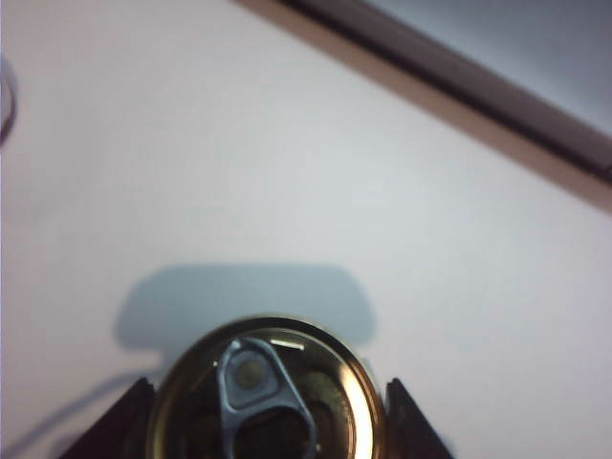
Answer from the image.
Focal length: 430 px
Is the surface at (x=504, y=185) less than 2.8 inches away from where the picture was taken? True or false? False
I'm trying to figure out if the surface at (x=538, y=437) or the surface at (x=573, y=203) is closer to the camera. Which? The surface at (x=538, y=437)
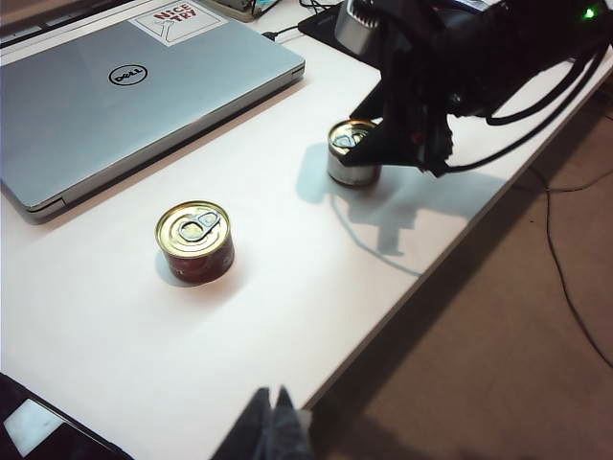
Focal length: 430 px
Is the surface at (x=439, y=123) less than 25 inches away from where the picture was taken? True or false? True
I'm trying to figure out if the surface at (x=579, y=372) or the surface at (x=68, y=155) is closer to the camera. Which? The surface at (x=68, y=155)
